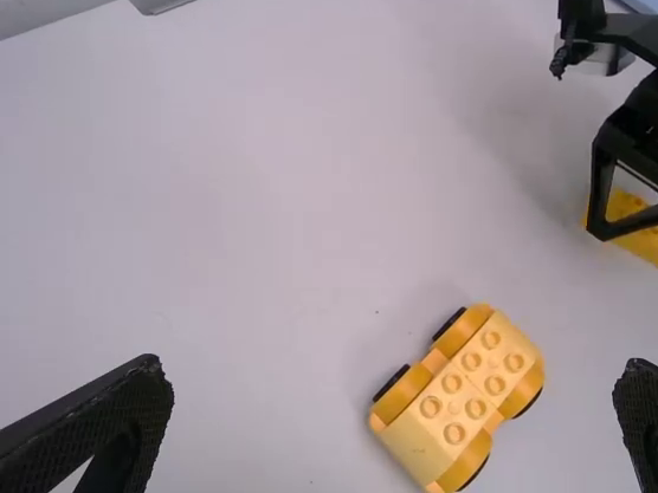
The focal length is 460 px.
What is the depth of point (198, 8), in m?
0.371
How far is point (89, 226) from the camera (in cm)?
27.2
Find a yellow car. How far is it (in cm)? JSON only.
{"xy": [438, 413], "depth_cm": 21.5}
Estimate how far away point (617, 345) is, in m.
0.292
